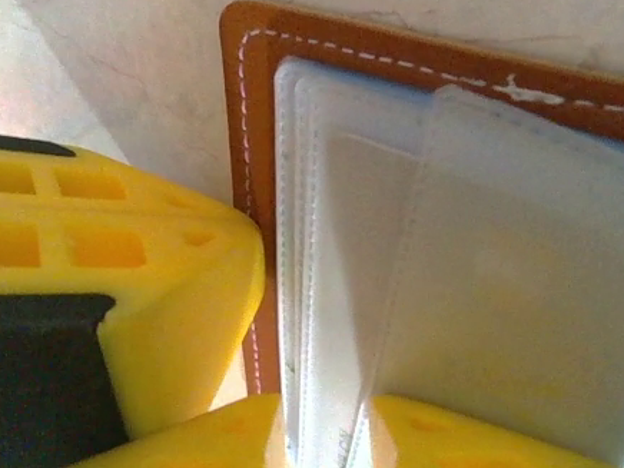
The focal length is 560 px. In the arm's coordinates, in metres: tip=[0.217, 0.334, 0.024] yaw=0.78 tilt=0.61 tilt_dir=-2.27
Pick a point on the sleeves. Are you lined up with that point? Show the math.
Sleeves: at (328, 294)
Where the gripper would land if lowered vertically: (366, 377)
Error right in the image ≈ -0.009 m
Error up in the image ≈ 0.016 m
Image right, in the arm's axes = (cos(yaw), sin(yaw)) = (cos(0.78), sin(0.78)) = (0.711, 0.703)
Image up, in the arm's axes = (-sin(yaw), cos(yaw)) = (-0.703, 0.711)
Move = error right * image right + error up * image up = -0.009 * (0.711, 0.703) + 0.016 * (-0.703, 0.711) = (-0.018, 0.005) m
Target = tip + move = (0.217, 0.334) + (-0.018, 0.005) = (0.199, 0.339) m
Distance to move = sqrt((-0.018)^2 + 0.005^2) = 0.019 m
Lined up (within 0.02 m)? 0.019 < 0.02, so yes
